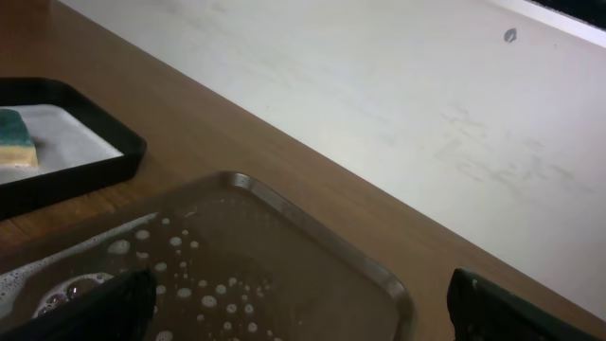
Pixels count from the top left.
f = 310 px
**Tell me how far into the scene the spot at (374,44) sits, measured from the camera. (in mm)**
567 millimeters

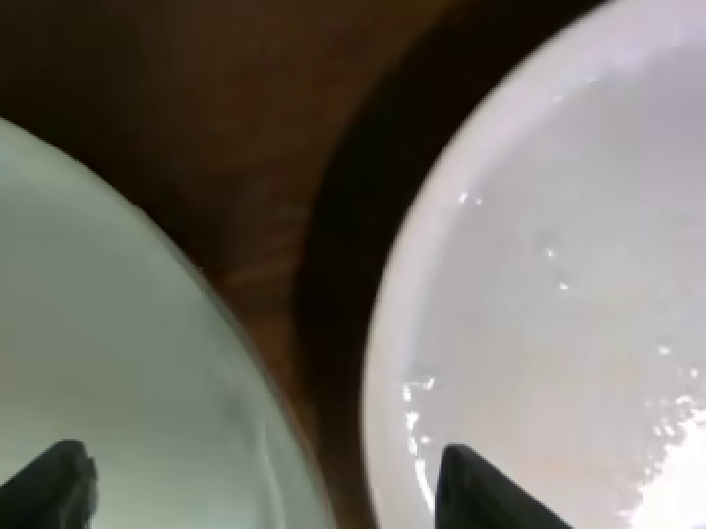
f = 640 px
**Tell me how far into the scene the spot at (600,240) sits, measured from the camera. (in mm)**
163 millimeters

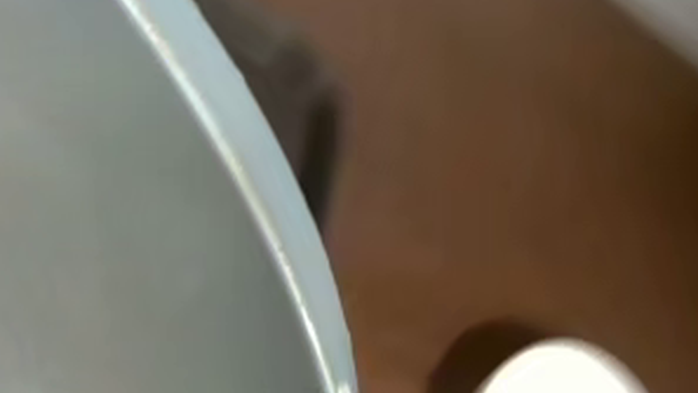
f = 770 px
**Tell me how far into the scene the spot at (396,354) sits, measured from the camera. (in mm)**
393 millimeters

